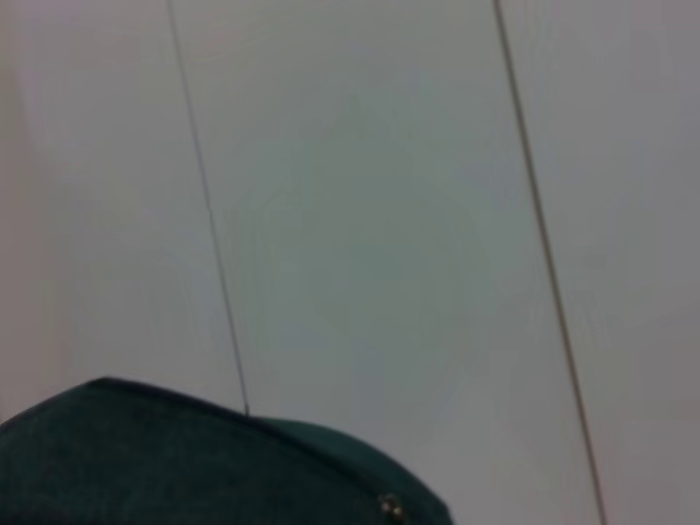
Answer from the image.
farther from camera: the spot at column 77, row 24 than the spot at column 477, row 195?
Answer:
Yes.
Please report the distance between the lens and the spot at column 130, row 325.
Answer:
Depth: 86.7 centimetres.
Along the viewing direction, how far away is the spot at column 4, row 231?
Answer:
Depth: 113.5 centimetres.
